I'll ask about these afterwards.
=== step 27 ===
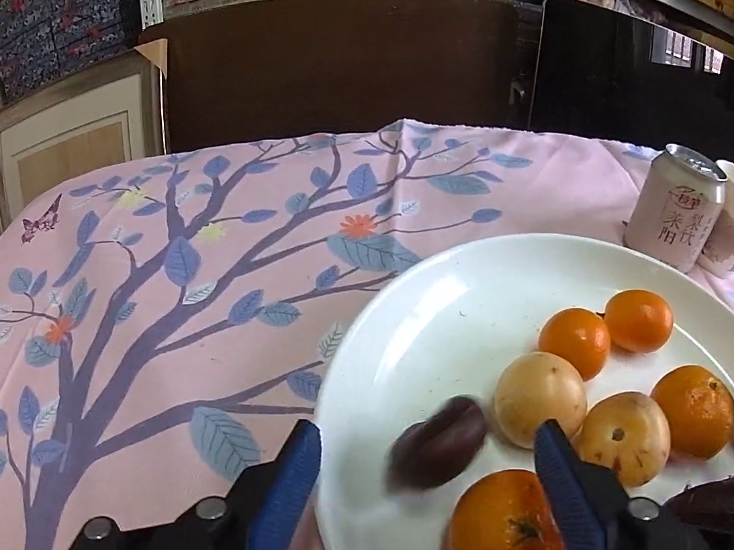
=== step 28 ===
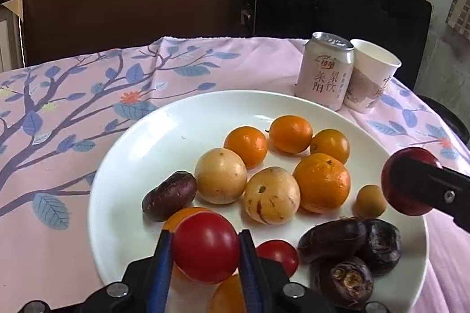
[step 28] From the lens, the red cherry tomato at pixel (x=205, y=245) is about 106 mm away.
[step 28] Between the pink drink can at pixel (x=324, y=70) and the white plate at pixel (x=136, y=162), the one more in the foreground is the white plate.
